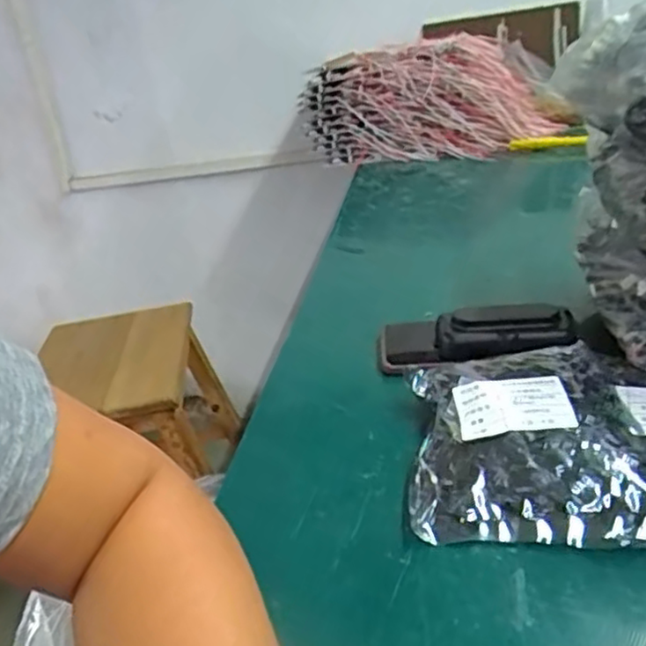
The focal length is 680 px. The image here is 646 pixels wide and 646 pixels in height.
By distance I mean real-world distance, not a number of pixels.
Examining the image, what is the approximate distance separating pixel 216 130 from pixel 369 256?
0.57m

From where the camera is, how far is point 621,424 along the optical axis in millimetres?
414

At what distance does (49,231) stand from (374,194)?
977 millimetres

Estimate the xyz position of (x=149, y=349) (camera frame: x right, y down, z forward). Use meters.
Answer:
(-0.344, 0.053, 1.348)

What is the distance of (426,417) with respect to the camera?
49.3 centimetres

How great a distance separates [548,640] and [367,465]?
16.1 centimetres

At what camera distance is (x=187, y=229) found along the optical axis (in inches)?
63.28

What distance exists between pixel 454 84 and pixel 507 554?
0.91 m

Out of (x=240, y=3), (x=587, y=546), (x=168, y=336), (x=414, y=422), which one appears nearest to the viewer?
(x=587, y=546)

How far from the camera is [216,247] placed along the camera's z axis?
1.61 m

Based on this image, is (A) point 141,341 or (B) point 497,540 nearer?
(B) point 497,540

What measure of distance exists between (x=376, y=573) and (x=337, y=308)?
0.78m

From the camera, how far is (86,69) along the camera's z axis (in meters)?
1.46

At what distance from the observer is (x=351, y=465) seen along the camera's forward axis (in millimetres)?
450

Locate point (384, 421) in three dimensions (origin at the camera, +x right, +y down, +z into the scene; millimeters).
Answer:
(45, 72, 499)

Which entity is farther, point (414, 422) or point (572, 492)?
point (414, 422)

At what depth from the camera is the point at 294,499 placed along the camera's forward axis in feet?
1.38

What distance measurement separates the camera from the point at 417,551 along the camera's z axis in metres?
0.38

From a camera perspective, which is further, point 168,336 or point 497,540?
point 168,336

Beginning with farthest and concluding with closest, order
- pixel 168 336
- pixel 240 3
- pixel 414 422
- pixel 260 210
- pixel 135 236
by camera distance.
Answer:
pixel 135 236, pixel 260 210, pixel 168 336, pixel 240 3, pixel 414 422

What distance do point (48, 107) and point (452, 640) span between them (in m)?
1.53

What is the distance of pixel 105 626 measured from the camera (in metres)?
0.27

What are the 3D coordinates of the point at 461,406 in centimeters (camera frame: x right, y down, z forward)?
(9.1, 5.5, 44.7)
